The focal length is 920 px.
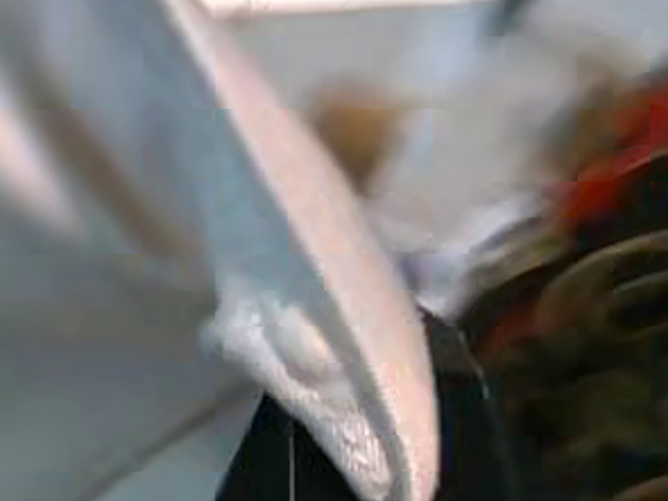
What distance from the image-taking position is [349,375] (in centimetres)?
7.7

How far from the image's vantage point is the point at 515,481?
74 mm

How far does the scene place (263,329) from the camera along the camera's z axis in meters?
0.078

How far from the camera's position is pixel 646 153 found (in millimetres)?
324

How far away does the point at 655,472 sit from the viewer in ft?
1.250

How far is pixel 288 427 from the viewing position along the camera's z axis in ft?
0.249

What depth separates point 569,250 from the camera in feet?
1.176

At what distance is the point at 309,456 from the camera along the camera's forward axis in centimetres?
7.5

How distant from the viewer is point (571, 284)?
36.2 cm
